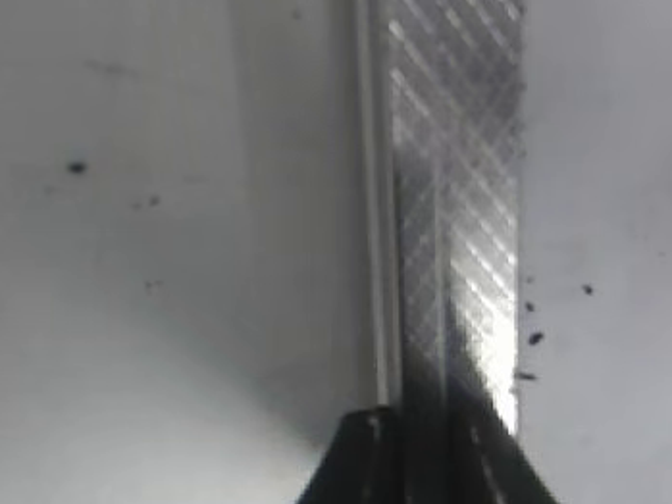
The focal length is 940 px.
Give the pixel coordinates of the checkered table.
This image doesn't seem to have a checkered table in it.

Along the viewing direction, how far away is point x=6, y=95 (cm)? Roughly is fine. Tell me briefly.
Approximately 10 centimetres.

